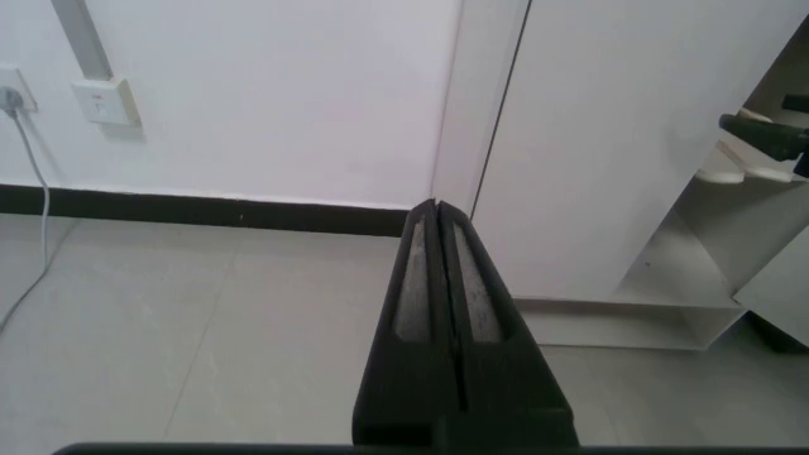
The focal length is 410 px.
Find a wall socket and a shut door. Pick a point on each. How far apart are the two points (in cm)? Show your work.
Wall socket: at (97, 103), depth ≈ 71.3 cm
Shut door: at (632, 127), depth ≈ 48.8 cm
Gap in the image plane ≈ 81.7 cm
Depth gap = 71.3 − 48.8 = 22.5 cm
Distance = √(gap in the image plane² + depth gap²) = √(81.7² + 22.5²) = 84.7 cm
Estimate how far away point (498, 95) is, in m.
0.45
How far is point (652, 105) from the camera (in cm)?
47.0
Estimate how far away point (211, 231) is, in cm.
91.3
